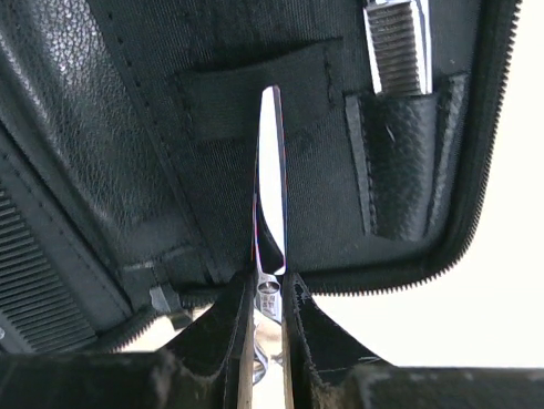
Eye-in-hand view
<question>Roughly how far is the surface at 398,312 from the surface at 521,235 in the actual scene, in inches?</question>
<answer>Straight line: 2.4 inches.</answer>
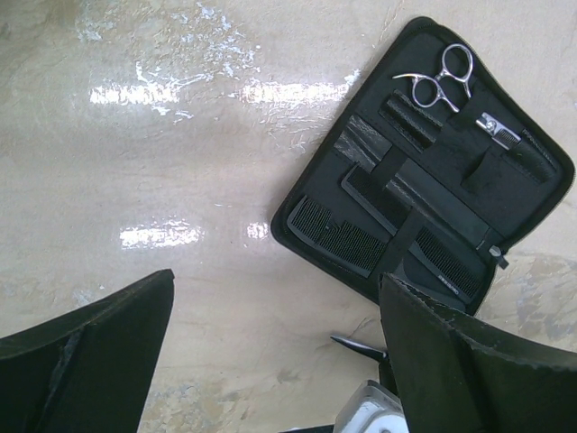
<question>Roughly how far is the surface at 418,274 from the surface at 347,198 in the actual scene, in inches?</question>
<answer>Straight line: 4.0 inches.</answer>
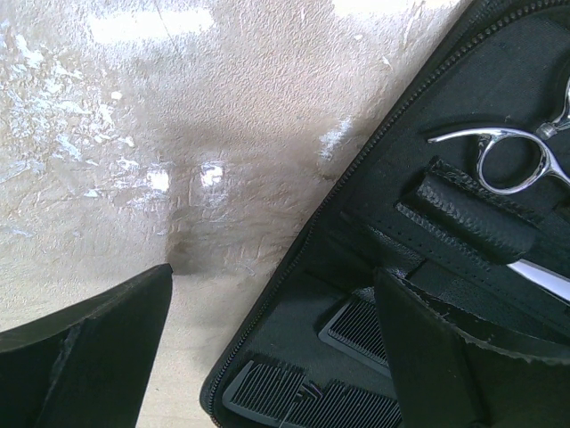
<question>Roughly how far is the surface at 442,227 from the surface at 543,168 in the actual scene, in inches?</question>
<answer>Straight line: 1.5 inches.</answer>
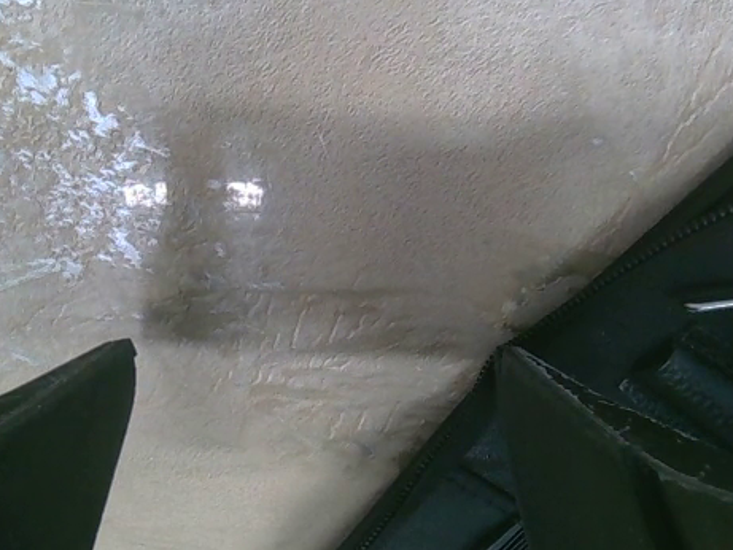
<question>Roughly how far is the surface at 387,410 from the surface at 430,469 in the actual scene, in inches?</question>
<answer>Straight line: 0.7 inches.</answer>
